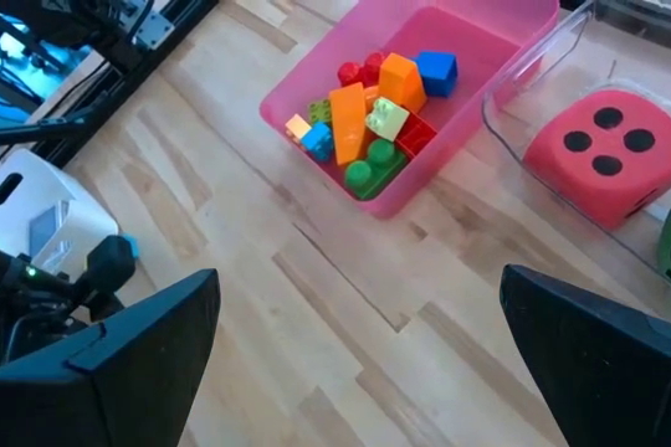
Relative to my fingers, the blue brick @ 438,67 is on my right.
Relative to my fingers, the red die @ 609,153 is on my right.
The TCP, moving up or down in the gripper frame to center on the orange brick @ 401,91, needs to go 0.037 m up.
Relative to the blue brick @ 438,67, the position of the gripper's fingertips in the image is lower.
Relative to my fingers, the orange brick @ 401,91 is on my right.
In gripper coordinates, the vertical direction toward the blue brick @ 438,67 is up.
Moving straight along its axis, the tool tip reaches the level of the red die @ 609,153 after 0.180 m.
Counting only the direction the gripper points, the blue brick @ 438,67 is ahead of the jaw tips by 0.342 m.
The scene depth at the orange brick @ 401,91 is 0.392 m.
